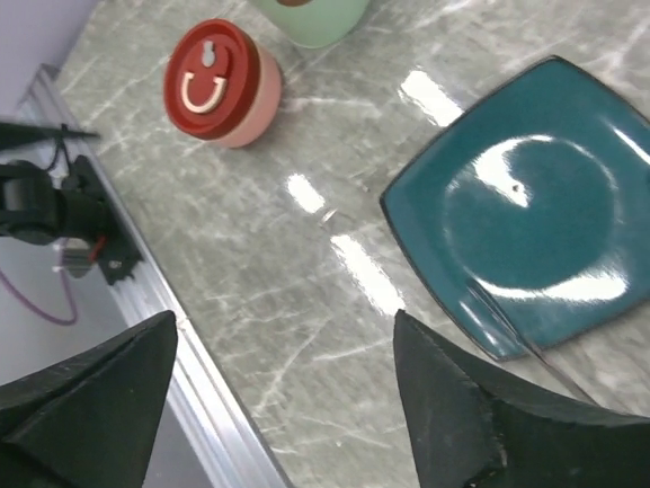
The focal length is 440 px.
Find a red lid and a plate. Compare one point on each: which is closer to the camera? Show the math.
Red lid: at (213, 70), depth ≈ 43.6 cm
Plate: at (523, 203), depth ≈ 33.3 cm
Comparison: 33.3 < 43.6
Closer: plate
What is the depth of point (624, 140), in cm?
29.9
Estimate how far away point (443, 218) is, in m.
0.362
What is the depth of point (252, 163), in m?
0.487
